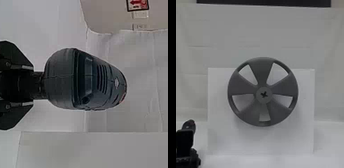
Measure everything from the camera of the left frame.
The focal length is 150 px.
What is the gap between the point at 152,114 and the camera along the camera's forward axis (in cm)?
77.9

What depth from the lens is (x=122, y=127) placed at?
788 mm

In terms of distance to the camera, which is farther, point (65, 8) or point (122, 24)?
point (122, 24)

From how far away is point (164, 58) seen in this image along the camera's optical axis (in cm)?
87.0

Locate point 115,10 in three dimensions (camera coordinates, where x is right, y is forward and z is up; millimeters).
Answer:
(251, 1195, 585)

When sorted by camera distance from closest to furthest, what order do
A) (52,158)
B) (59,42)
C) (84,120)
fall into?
(52,158) < (59,42) < (84,120)

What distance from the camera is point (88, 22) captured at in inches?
49.20

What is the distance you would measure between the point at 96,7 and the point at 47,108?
1.089m

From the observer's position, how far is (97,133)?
24.2cm

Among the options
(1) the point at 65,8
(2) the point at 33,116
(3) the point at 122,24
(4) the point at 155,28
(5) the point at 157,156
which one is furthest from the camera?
(3) the point at 122,24

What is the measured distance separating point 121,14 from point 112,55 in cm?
48.0

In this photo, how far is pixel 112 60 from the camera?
92.8 centimetres

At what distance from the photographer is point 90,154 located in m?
0.235

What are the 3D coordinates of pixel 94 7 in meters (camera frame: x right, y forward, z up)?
(0.084, 1.216, 0.618)

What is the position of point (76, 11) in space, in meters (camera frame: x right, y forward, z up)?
(-0.034, 0.738, 0.352)

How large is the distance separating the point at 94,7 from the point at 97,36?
1.187ft

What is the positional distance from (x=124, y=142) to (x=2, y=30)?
257 mm

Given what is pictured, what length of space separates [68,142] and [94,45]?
822mm

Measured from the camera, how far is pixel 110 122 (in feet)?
2.658

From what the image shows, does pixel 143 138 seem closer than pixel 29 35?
Yes

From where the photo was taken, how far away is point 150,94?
0.814m

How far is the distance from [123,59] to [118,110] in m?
0.316

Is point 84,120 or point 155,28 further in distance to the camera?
point 155,28
